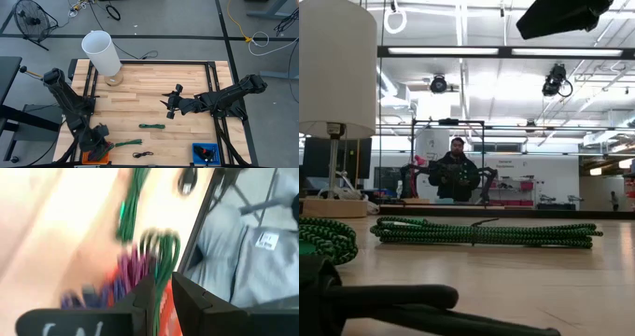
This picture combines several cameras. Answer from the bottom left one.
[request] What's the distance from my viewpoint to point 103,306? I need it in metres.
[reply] It's roughly 0.143m from the lens.
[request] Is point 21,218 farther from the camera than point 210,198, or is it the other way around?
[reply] Point 210,198 sits farther back.
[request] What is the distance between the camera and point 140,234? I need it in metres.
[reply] About 0.221m from the camera.
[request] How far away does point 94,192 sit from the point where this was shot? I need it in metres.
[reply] 0.183m or so.
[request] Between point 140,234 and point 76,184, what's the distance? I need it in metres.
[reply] Around 0.100m, point to point.
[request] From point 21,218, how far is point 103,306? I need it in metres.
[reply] Around 0.118m.
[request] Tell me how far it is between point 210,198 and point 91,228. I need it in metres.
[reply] Estimated: 0.229m.
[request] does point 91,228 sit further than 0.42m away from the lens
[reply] Nope.
